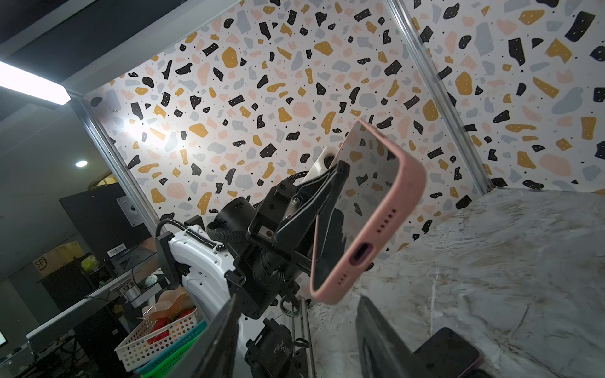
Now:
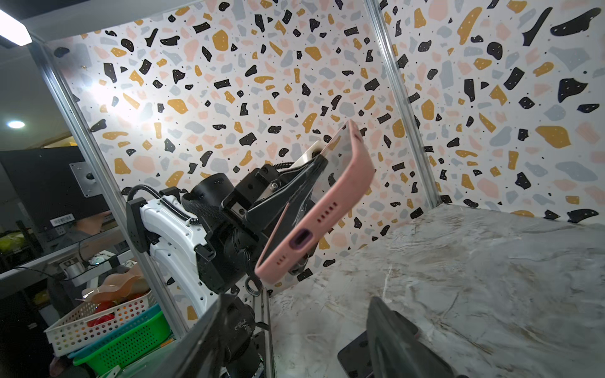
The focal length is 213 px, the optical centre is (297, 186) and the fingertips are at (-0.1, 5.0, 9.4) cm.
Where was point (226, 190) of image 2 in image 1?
[247, 213]
